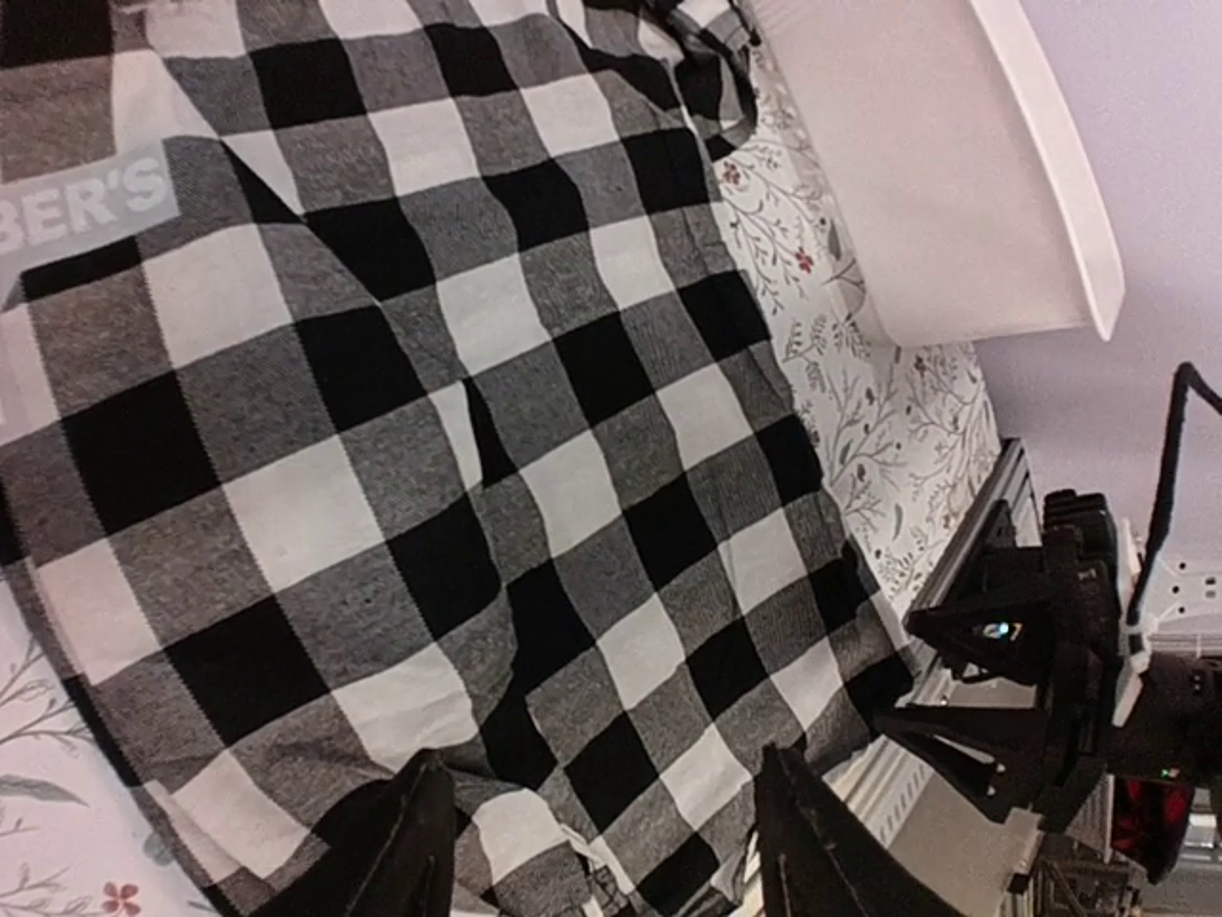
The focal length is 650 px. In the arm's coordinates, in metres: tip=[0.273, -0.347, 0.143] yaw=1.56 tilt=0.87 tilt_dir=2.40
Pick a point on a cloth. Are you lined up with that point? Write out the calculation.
Cloth: pixel (405, 449)
Where the gripper would land if it went straight down: (376, 668)
Error right in the picture ≈ 0.007 m
Error up in the picture ≈ 0.068 m
Picture right, in the arm's axes = (cos(yaw), sin(yaw)) = (cos(1.56), sin(1.56)) = (0.011, 1.000)
Picture up, in the arm's axes = (-sin(yaw), cos(yaw)) = (-1.000, 0.011)
Move = error right × picture right + error up × picture up = 0.007 × (0.011, 1.000) + 0.068 × (-1.000, 0.011) = (-0.068, 0.008) m
Goal = tip + move = (0.273, -0.347) + (-0.068, 0.008) = (0.205, -0.339) m
Length of the move = √((-0.068)² + 0.008²) = 0.068 m
Lined up (within 0.02 m)? 0.068 ≥ 0.02, so no
